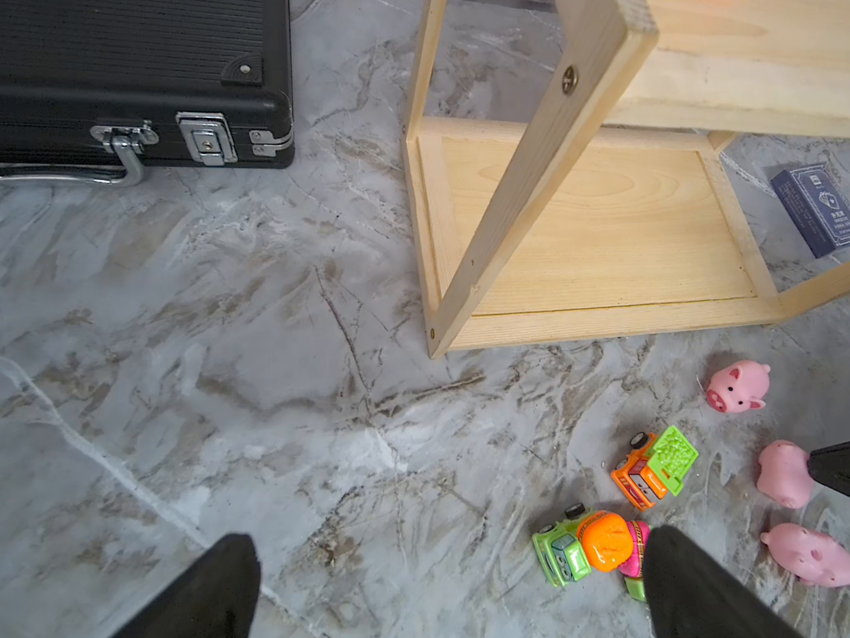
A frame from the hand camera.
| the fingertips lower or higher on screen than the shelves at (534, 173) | lower |
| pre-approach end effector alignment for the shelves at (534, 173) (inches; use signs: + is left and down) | [-1.1, -2.4] |
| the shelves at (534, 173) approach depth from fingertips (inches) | 3.0 |
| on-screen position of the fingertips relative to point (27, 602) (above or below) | above |
